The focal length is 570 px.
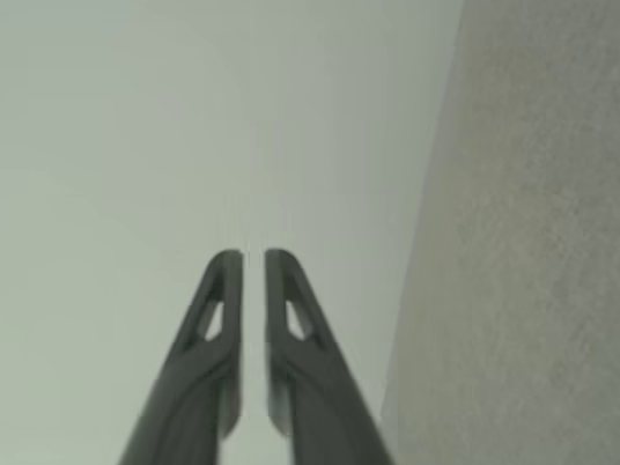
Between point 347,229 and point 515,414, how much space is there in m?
0.44

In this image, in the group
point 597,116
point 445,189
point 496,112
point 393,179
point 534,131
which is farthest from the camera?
point 393,179

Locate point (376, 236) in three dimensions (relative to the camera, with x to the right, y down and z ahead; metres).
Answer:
(0.081, 0.005, 0.718)

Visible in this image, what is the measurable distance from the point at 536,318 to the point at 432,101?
0.41 m

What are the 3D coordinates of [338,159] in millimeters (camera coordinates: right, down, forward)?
(31, -85, 657)

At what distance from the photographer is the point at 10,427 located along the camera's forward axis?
770 mm

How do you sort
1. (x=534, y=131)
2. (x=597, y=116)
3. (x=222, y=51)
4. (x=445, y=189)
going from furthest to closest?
(x=222, y=51)
(x=445, y=189)
(x=534, y=131)
(x=597, y=116)

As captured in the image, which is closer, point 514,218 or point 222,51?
point 514,218

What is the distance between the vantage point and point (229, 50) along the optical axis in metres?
0.58

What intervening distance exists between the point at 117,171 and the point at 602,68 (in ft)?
1.74

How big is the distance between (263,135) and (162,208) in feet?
0.49

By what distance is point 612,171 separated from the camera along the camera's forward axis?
21.2 centimetres

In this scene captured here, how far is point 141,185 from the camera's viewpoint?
644mm

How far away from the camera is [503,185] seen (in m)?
0.29

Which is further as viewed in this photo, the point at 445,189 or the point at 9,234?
the point at 9,234

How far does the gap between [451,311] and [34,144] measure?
0.48m

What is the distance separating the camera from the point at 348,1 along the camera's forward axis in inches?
22.34

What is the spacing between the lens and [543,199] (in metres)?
0.26

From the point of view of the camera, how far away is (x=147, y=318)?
0.74 meters

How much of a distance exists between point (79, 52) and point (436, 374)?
46.2 cm

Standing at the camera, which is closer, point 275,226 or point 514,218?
point 514,218

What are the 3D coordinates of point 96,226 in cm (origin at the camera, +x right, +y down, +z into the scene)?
(-26.0, -0.8, 66.2)

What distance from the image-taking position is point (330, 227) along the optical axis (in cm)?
70.4
